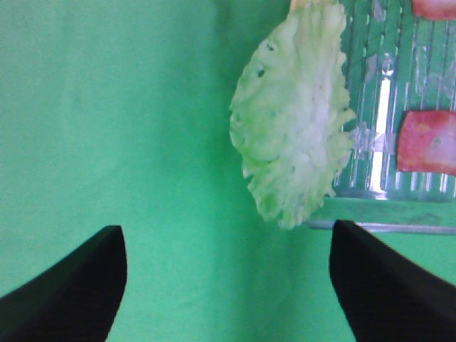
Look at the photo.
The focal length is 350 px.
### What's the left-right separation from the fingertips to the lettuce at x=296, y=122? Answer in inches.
right 1.5 in

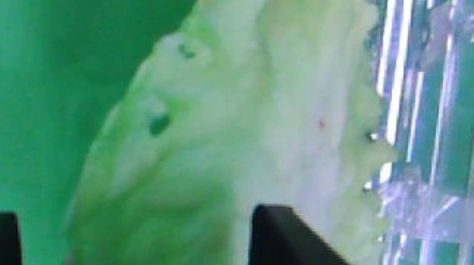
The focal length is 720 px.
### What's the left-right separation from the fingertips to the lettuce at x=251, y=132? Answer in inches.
right 0.8 in

